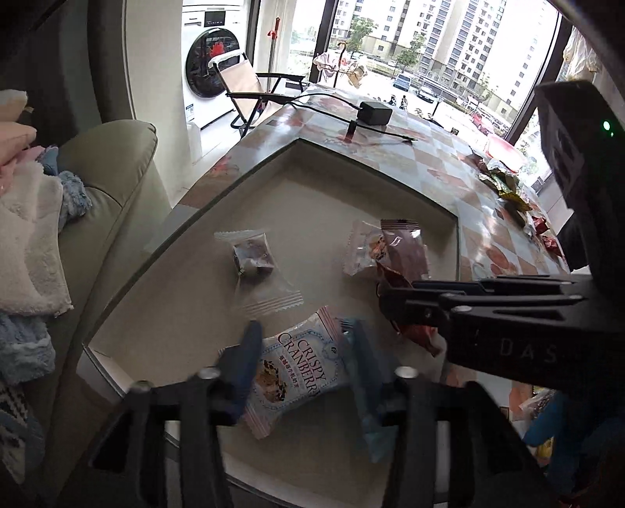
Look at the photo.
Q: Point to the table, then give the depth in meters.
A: column 449, row 164, 0.38 metres
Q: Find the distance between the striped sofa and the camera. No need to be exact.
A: not visible
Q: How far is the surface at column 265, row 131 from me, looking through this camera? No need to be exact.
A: 0.31 metres
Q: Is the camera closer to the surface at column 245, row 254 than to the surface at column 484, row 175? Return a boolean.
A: true
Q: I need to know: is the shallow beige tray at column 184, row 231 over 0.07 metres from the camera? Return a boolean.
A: true
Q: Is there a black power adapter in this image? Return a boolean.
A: true
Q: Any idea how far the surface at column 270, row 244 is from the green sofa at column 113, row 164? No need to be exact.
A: 0.45 metres
